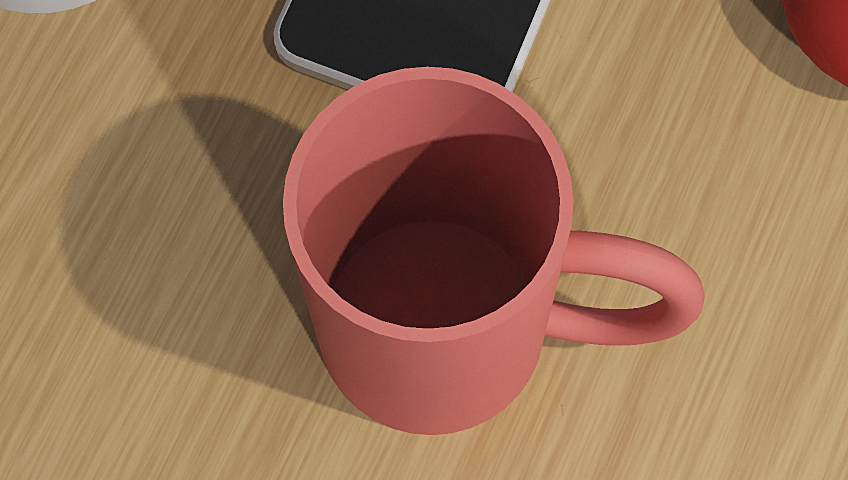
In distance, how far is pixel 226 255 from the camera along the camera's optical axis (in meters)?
0.480

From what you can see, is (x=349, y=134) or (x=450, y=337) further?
(x=349, y=134)

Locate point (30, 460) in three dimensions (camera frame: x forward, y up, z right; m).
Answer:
(0.462, -0.062, -0.111)

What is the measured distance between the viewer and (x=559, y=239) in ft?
1.201

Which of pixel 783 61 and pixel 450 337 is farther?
pixel 783 61

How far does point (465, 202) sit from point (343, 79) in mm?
60

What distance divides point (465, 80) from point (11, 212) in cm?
17.1

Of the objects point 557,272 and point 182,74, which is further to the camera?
point 182,74

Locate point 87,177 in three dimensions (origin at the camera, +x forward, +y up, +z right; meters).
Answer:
(0.488, 0.019, -0.100)

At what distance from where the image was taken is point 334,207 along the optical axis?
0.425m

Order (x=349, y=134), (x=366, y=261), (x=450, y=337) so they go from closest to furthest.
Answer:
(x=450, y=337)
(x=349, y=134)
(x=366, y=261)

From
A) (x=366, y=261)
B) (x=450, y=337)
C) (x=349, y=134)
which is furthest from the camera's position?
(x=366, y=261)

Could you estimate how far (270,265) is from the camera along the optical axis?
479 mm

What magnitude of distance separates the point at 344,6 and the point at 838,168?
155mm

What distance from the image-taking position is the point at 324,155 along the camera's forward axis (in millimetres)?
388

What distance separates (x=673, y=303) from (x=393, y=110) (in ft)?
0.268

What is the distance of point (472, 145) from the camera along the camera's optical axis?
413 mm

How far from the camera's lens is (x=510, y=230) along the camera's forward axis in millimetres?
454

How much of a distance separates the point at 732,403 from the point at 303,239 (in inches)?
5.83

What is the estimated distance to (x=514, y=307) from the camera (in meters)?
0.361

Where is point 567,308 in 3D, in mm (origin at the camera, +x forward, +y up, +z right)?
(443, -18, 39)

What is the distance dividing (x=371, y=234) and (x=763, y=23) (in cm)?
13.8

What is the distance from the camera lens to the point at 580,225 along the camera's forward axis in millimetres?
481
